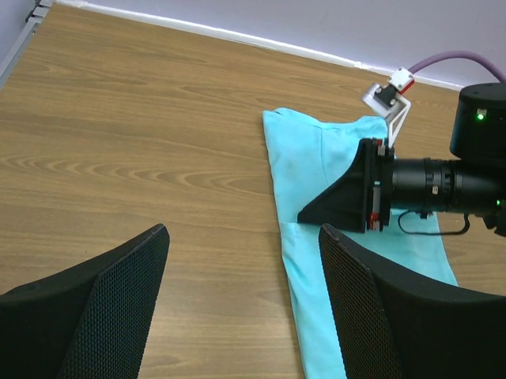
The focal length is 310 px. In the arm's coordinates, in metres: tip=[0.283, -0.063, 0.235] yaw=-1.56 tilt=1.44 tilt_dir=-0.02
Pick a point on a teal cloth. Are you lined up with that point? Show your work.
Teal cloth: pixel (311, 151)
Spot straight below the gripper: (201, 316)
Offset right in the image ≈ 0.139 m
Offset up in the image ≈ 0.232 m
Image right, in the arm's axes = (cos(yaw), sin(yaw)) = (cos(-1.56), sin(-1.56)) = (0.011, -1.000)
Image up, in the arm's axes = (-sin(yaw), cos(yaw)) = (1.000, 0.011)
Move = offset right × image right + offset up × image up = 0.139 × (0.011, -1.000) + 0.232 × (1.000, 0.011) = (0.234, -0.136) m
Goal = tip + move = (0.283, -0.063) + (0.234, -0.136) = (0.517, -0.199) m
Length of the move = √(0.234² + (-0.136)²) = 0.271 m
Lined up (within 0.02 m)? 0.271 ≥ 0.02, so no
